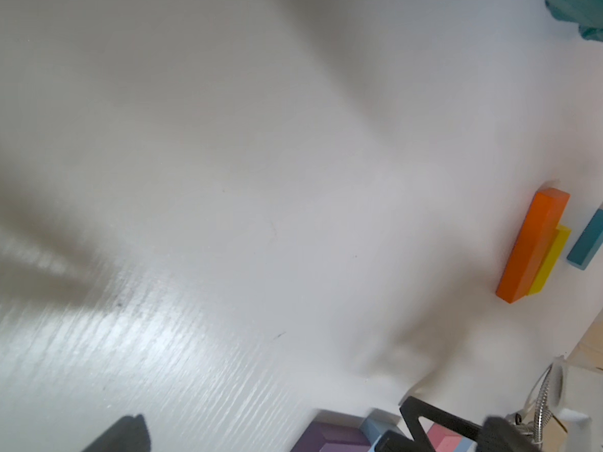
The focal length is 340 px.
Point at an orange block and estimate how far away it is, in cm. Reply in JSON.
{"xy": [534, 240], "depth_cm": 26.7}
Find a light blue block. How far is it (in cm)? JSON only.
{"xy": [598, 228], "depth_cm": 36.4}
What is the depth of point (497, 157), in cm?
20.3
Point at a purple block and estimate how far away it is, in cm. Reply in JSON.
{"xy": [330, 449], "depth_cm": 20.8}
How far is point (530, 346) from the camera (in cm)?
44.7
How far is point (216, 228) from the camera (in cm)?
11.9
